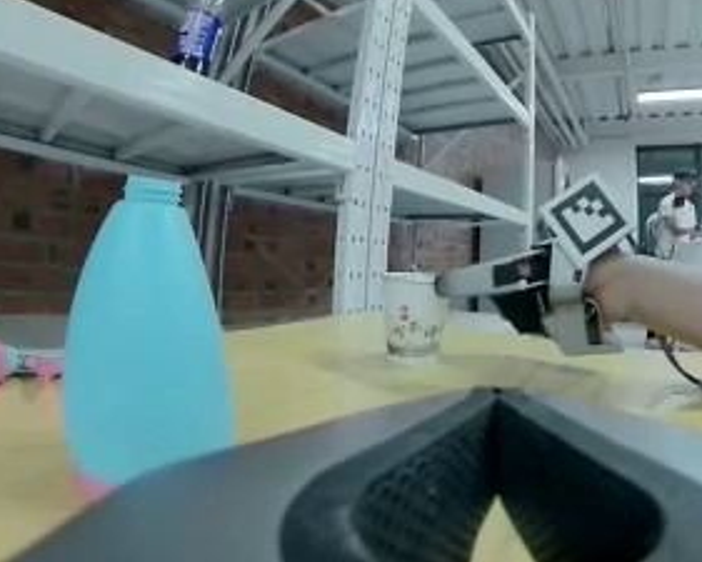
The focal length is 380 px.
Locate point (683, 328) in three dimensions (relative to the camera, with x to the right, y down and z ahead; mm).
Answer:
(266, 54, 234)

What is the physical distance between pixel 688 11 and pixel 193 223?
352.4 centimetres

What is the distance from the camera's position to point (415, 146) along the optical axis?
1.713 metres

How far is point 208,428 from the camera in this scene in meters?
0.189

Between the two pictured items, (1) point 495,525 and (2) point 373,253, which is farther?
(2) point 373,253

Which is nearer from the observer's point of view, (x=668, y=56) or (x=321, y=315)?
(x=321, y=315)

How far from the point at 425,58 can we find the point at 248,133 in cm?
77.7

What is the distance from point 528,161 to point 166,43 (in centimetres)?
133.3

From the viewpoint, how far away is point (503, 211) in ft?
3.748

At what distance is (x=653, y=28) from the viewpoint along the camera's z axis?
6.497 feet

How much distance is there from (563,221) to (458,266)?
2151mm

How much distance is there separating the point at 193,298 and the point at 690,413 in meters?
0.333

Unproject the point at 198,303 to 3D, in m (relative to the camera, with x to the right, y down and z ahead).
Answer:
(-0.072, 0.012, 0.189)

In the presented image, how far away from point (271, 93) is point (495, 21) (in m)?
0.947

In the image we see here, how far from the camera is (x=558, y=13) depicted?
7.332 feet

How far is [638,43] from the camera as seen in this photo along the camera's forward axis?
7.381 ft

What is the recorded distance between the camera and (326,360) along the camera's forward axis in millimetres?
419

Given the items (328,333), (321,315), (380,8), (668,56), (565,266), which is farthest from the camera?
(668,56)

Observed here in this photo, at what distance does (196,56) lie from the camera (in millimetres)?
513

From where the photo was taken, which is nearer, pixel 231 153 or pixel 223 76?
pixel 231 153

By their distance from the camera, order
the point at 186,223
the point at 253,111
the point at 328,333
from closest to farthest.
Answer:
the point at 186,223, the point at 253,111, the point at 328,333

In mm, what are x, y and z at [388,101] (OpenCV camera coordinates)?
(54, -335, 666)

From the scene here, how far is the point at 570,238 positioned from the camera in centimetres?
27.6
